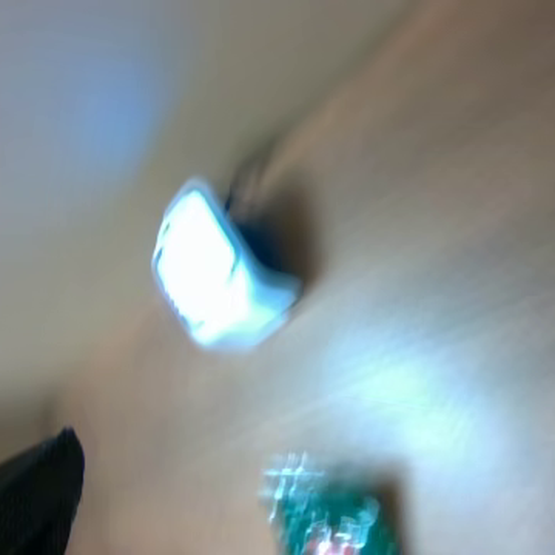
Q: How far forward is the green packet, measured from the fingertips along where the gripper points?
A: 22.9 cm.
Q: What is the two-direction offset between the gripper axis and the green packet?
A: 0.0 cm to the right, 29.1 cm down.
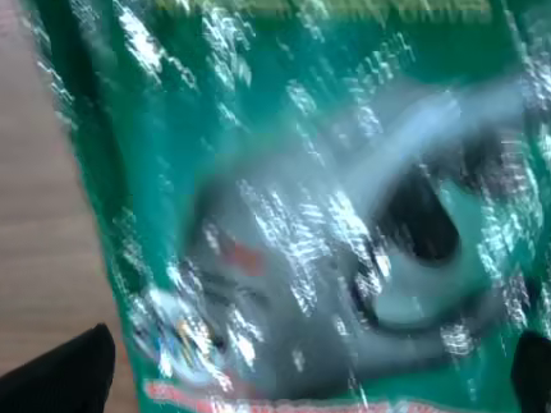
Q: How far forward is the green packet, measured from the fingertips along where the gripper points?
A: 1.6 cm.
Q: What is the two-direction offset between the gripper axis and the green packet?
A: 0.9 cm to the right, 4.7 cm up.
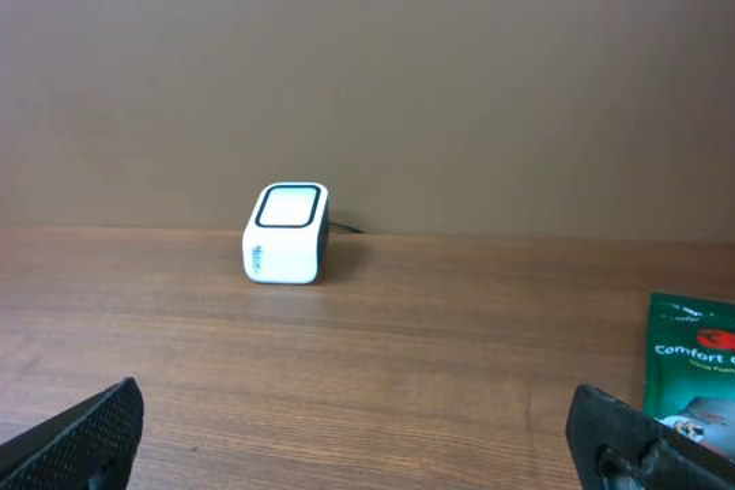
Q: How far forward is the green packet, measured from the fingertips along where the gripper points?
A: 19.3 cm.
